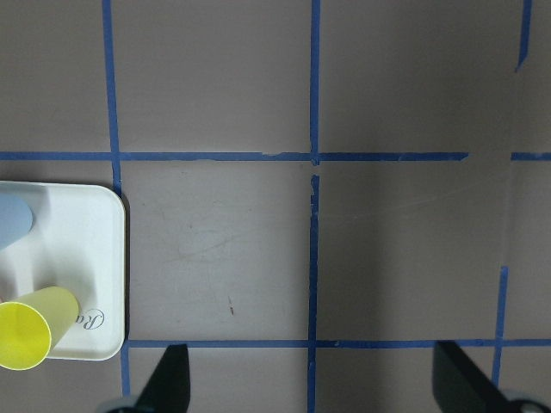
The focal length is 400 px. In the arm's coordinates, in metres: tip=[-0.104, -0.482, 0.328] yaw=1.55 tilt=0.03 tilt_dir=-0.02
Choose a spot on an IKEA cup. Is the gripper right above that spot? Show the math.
IKEA cup: at (23, 335)
Where the gripper would land: (288, 218)
Error right in the image ~ -0.312 m
Error up in the image ~ -0.129 m
Image right, in the arm's axes = (cos(yaw), sin(yaw)) = (cos(1.55), sin(1.55)) = (0.021, 1.000)
Image up, in the arm's axes = (-sin(yaw), cos(yaw)) = (-1.000, 0.021)
Move = error right * image right + error up * image up = -0.312 * (0.021, 1.000) + (-0.129) * (-1.000, 0.021) = (0.122, -0.315) m
Target = tip + move = (-0.104, -0.482) + (0.122, -0.315) = (0.018, -0.797) m
Distance to move = sqrt(0.122**2 + (-0.315)**2) = 0.338 m
Lined up (within 0.02 m)? 0.338 >= 0.02, so no
